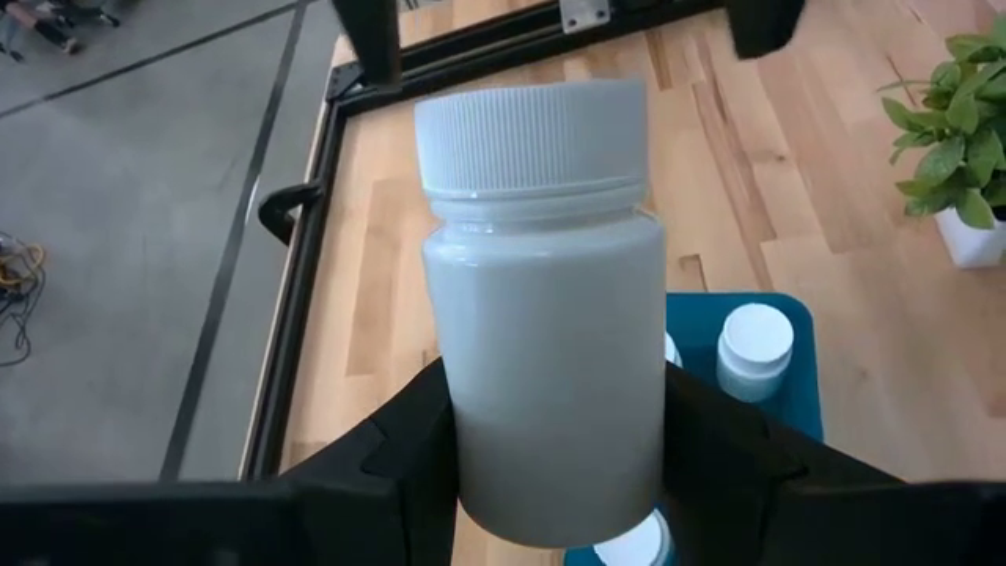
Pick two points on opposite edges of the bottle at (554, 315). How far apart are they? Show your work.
Real span ≈ 3.5 cm
Endpoints: (436, 325), (664, 307)
Apparent span = √((664 − 436)² + (325 − 307)²) = 229 px
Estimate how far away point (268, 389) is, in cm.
45.3
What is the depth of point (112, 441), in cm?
177.8
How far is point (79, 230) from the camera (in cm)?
250.2
